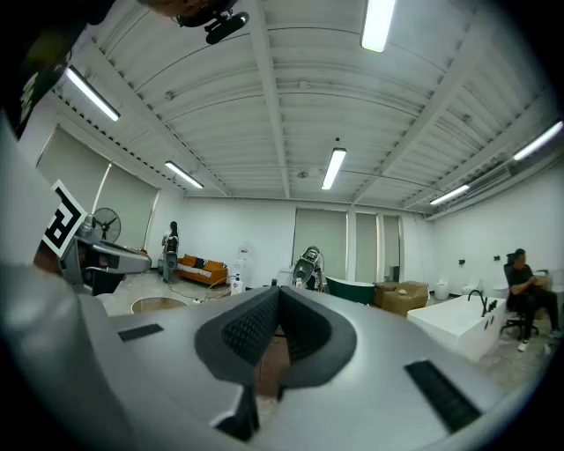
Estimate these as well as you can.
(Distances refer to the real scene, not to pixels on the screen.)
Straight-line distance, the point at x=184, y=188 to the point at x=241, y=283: 4.55 meters.
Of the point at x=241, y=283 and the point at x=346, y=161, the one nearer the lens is the point at x=241, y=283.
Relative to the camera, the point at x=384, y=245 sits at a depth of 3.30 meters.
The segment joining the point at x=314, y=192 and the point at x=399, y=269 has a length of 3.59 meters.
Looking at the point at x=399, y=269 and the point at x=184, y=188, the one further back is the point at x=184, y=188.
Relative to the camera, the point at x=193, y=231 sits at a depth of 3.90 meters.
